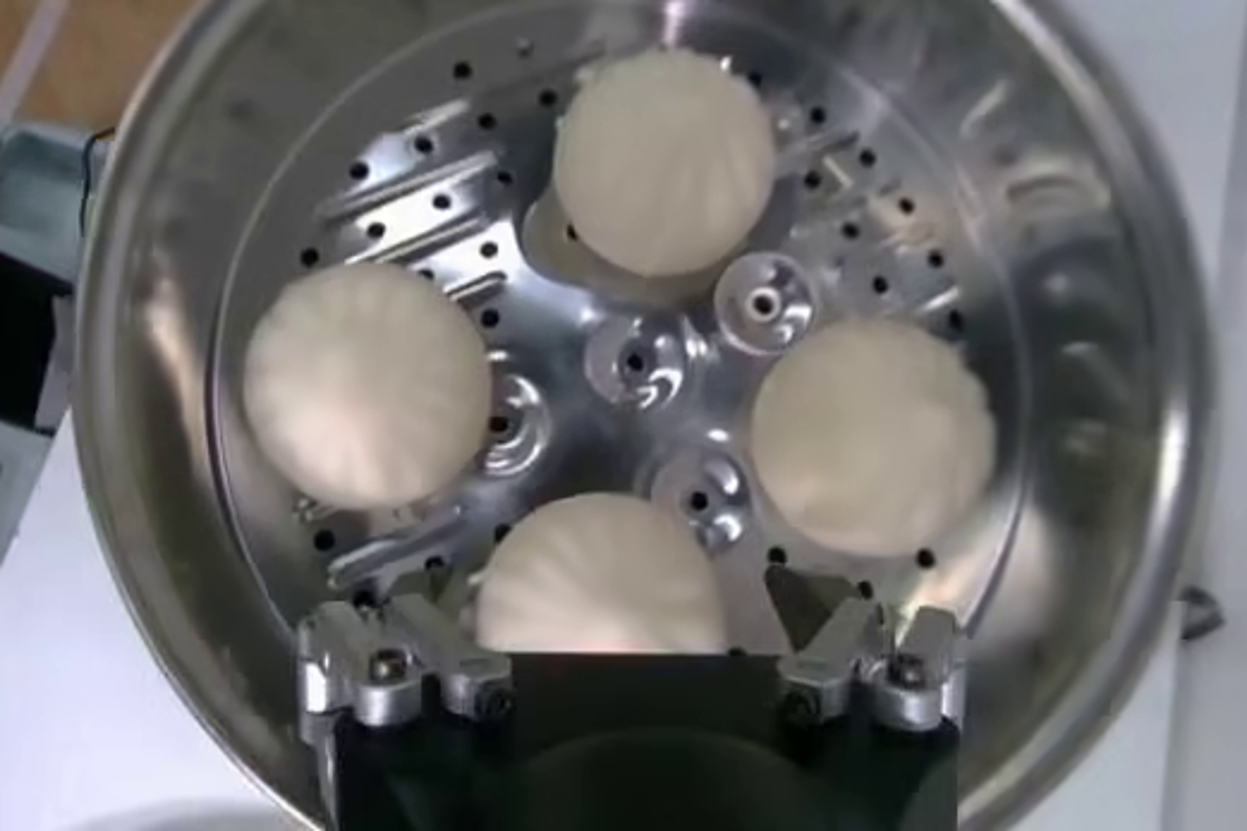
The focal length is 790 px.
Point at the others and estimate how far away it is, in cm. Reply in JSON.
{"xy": [666, 156], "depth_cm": 24.7}
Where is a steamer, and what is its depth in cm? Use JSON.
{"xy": [144, 262], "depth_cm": 21.2}
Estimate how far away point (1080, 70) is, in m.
0.217
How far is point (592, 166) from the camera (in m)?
0.252
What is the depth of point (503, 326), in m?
0.274
